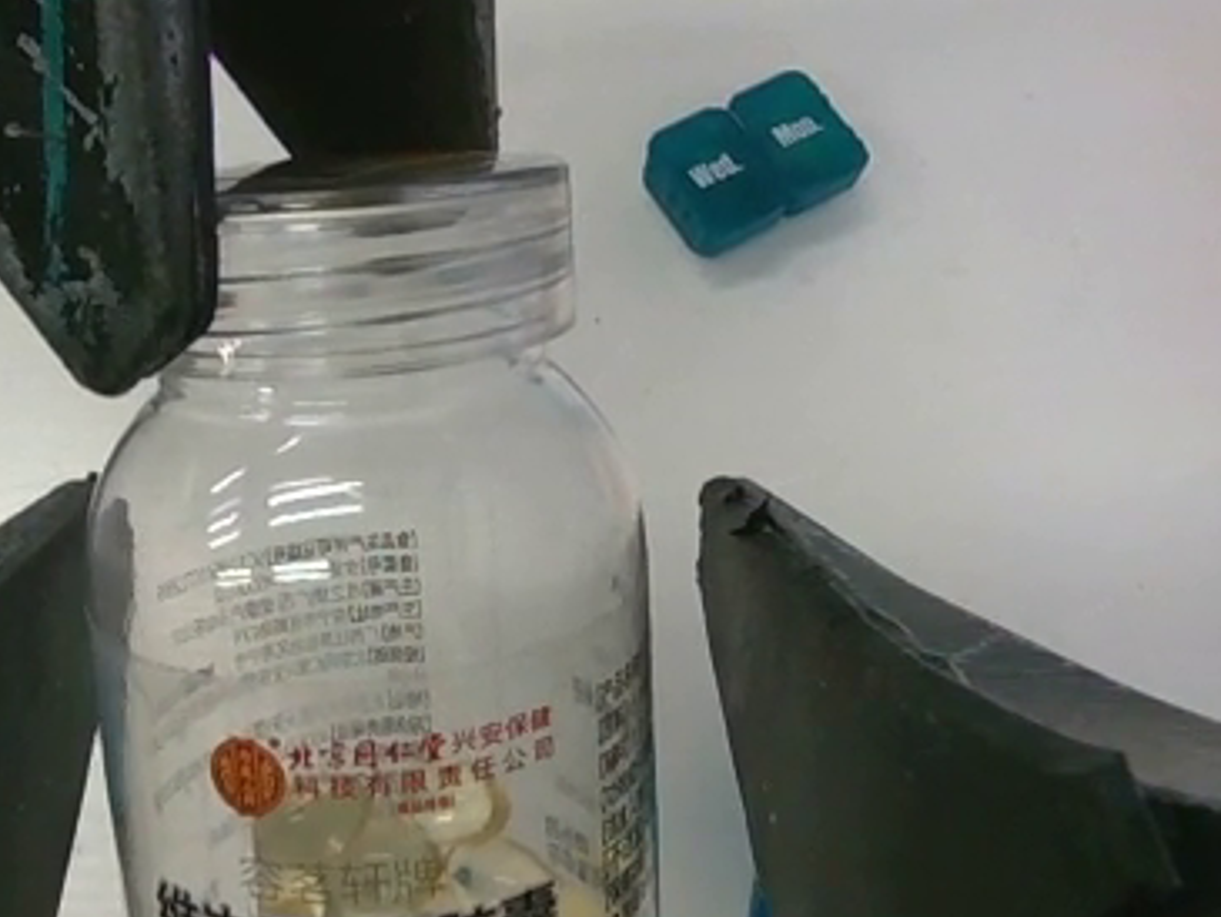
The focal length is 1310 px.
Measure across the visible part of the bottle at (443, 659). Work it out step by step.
Actual size ≈ 4.8 cm
Opposite edges: (103, 673), (648, 652)
Size in the image = √((648 − 103)² + (673 − 652)²) = 545 px
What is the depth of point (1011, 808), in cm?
7.1
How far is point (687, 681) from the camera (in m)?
0.342
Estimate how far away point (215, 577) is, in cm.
10.5
